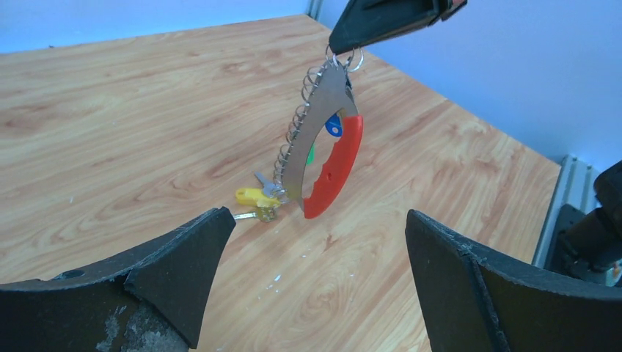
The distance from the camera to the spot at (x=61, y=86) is 42.0 centimetres.
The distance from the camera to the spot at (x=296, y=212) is 37.3 centimetres.
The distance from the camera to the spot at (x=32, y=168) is 32.5 centimetres.
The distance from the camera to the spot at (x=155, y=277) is 8.5 centimetres.
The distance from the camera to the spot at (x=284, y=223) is 35.9 centimetres.
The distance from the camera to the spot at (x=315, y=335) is 28.2 centimetres.
